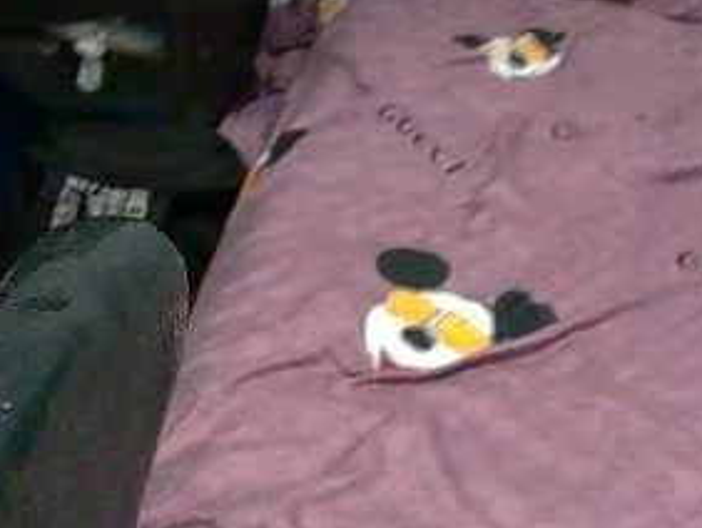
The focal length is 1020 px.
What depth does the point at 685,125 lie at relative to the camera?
3.153 ft

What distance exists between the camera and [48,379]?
7.0 cm

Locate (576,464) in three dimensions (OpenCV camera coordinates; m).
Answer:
(0.134, 0.119, 0.592)

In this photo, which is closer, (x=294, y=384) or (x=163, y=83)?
(x=294, y=384)

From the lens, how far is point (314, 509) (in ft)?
1.816

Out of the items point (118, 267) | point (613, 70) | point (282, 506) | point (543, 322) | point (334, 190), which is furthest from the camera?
point (613, 70)

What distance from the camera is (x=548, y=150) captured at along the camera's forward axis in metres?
0.908

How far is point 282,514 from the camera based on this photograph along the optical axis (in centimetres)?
54.8

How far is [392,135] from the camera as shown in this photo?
0.906 meters

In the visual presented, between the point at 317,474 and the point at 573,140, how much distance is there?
0.476 m

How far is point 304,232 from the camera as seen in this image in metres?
0.791

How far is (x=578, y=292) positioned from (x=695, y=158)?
24.9 centimetres

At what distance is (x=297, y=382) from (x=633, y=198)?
1.199ft

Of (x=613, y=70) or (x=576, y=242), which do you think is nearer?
(x=576, y=242)

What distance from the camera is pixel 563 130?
942 mm

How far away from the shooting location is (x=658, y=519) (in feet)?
1.825

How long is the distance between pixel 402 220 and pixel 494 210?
0.256ft

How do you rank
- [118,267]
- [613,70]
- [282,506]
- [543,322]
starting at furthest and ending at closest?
1. [613,70]
2. [543,322]
3. [282,506]
4. [118,267]

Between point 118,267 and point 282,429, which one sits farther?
point 282,429

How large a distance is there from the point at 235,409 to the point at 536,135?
44.1 cm

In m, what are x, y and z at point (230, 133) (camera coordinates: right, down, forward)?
(-0.137, -0.152, 1.176)

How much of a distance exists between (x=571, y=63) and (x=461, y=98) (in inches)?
6.39

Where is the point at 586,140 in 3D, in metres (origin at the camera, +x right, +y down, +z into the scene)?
(0.220, -0.116, 0.924)
